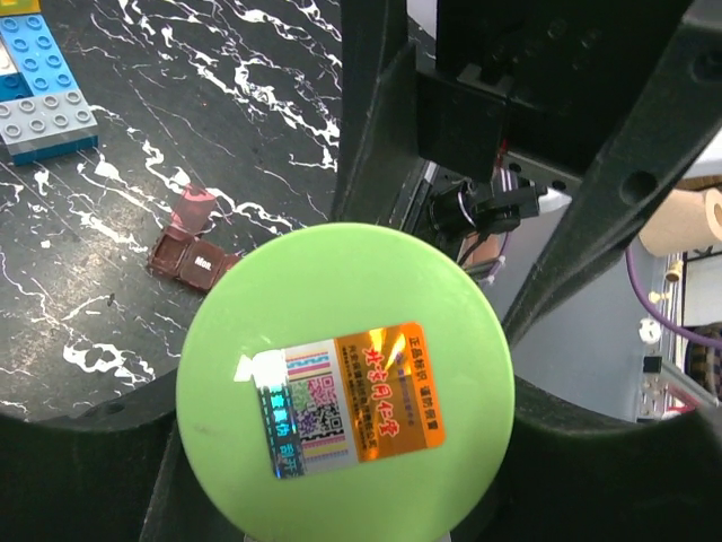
Straight-line distance, the point at (642, 381) to the point at (282, 289)?
a. 42.0 cm
b. 10.5 cm
c. 84.0 cm
d. 21.0 cm
c
How much distance separates the camera from the point at (172, 321)?
a. 38.5 cm
b. 19.2 cm
a
Tell me the distance from the viewpoint to the point at (252, 202).
a. 44.3 cm
b. 20.2 cm
c. 97.1 cm
a
Depth of the point at (282, 289) from the viewer?
a. 11.8 cm
b. 22.0 cm
c. 6.3 cm
c
does the point at (644, 186) sit further than 20 cm away from the lens
a. No
b. Yes
a
